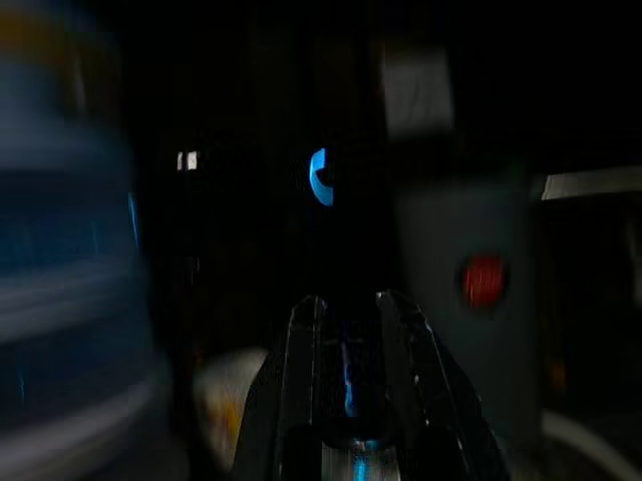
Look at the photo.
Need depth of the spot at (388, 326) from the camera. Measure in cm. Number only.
8.9

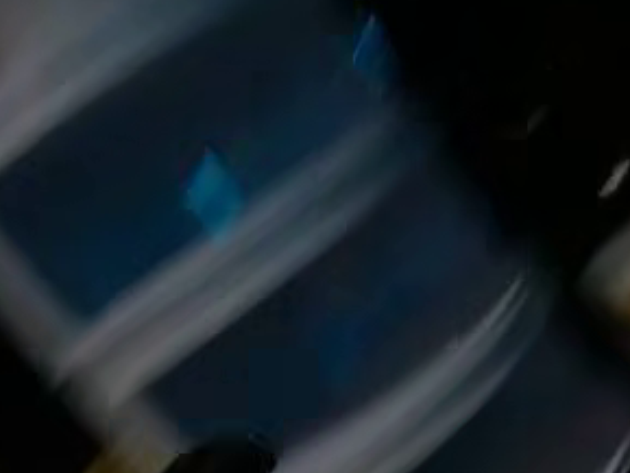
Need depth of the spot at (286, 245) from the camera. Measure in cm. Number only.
41.0

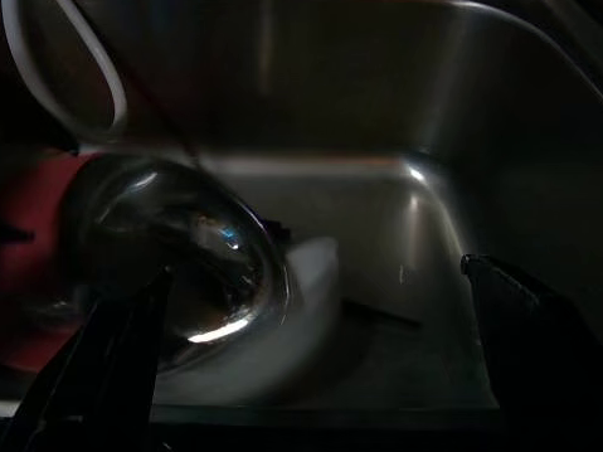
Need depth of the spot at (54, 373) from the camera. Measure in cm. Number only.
7.5

